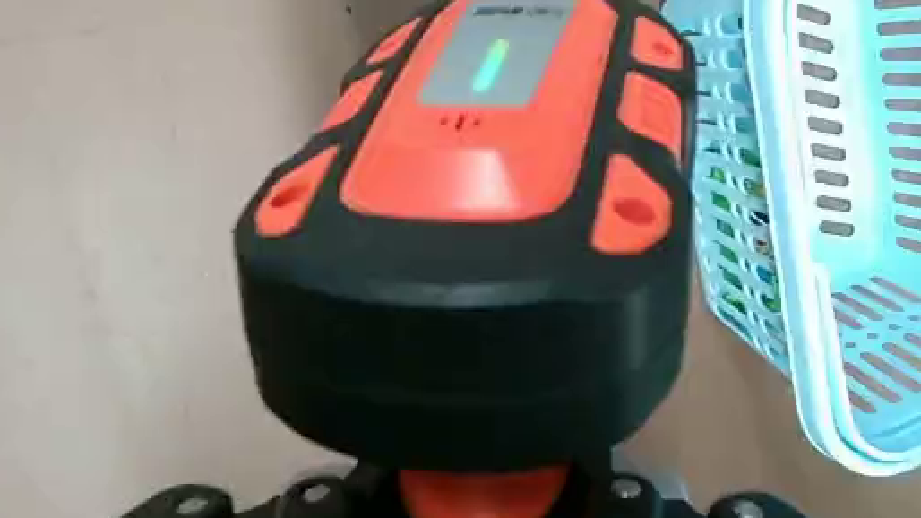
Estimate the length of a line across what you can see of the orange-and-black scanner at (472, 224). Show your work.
Physical size ~ 5.8 cm
Opposite edges: (241, 219), (690, 230)
Apparent size = sqrt((690 - 241)**2 + (230 - 219)**2) = 449 px
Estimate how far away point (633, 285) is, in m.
0.079
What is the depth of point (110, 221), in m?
0.408
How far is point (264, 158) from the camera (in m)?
0.428
